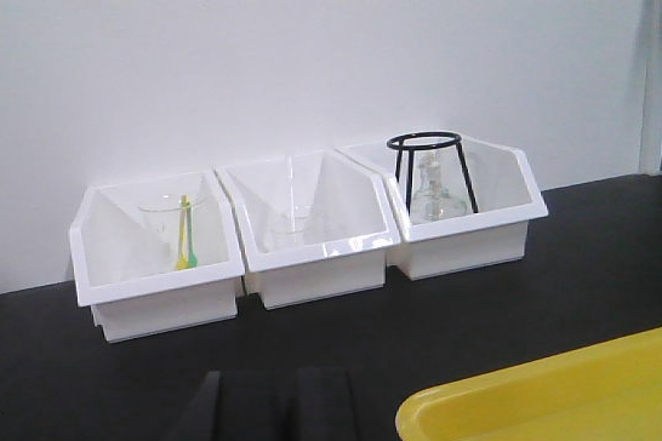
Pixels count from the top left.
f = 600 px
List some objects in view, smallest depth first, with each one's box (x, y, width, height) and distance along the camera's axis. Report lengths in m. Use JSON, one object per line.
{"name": "white plastic bin", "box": [338, 136, 210, 144], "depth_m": 0.658}
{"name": "yellow green stirring stick", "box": [175, 195, 15, 75], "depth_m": 0.683}
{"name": "white plastic bin", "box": [69, 171, 175, 171], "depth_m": 0.700}
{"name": "clear glass flask", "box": [410, 150, 57, 74], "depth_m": 0.702}
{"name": "black metal ring stand", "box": [387, 131, 92, 82], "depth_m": 0.726}
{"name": "clear beaker", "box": [138, 194, 66, 76], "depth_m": 0.741}
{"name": "white plastic bin", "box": [217, 150, 183, 159], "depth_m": 0.770}
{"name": "clear beaker", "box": [272, 205, 51, 45], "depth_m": 0.776}

